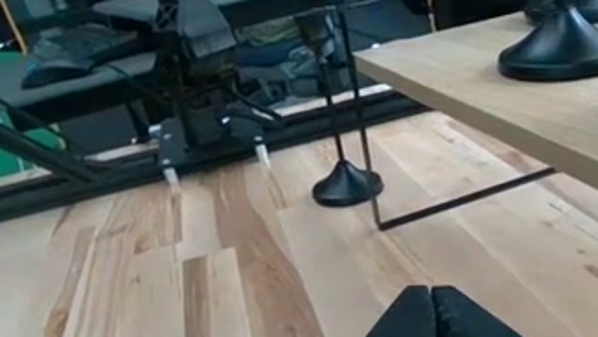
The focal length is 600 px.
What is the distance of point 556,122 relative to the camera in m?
0.237

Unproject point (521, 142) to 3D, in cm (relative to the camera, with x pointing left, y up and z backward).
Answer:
(-9.4, 1.1, -24.2)

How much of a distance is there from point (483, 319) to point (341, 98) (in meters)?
0.797

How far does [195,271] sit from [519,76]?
12.20 inches

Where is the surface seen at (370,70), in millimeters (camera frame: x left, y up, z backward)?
(-50, 66, -410)

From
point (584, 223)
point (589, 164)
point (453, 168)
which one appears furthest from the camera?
point (453, 168)

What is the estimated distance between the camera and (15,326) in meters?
0.480

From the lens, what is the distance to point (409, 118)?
29.56 inches

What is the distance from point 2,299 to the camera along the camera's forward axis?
53.0 centimetres

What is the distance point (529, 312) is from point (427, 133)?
0.367m

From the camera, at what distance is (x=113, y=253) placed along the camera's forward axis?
56.8cm

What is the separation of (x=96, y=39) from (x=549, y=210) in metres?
1.037

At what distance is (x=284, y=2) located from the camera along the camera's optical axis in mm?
1178

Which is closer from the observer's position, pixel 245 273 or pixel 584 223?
pixel 584 223

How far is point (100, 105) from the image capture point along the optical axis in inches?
41.90

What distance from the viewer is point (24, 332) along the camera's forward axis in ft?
1.536

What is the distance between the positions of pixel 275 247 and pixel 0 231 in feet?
1.158

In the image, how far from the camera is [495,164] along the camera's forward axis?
56.3cm

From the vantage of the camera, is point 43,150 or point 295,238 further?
point 43,150

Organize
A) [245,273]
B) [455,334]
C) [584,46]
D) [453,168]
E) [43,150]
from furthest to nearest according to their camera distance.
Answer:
1. [43,150]
2. [453,168]
3. [245,273]
4. [584,46]
5. [455,334]

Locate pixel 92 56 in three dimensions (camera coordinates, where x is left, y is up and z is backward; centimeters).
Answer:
(36.7, 20.1, -115.4)

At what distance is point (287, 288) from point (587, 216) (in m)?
0.238

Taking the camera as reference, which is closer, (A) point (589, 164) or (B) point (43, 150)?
(A) point (589, 164)
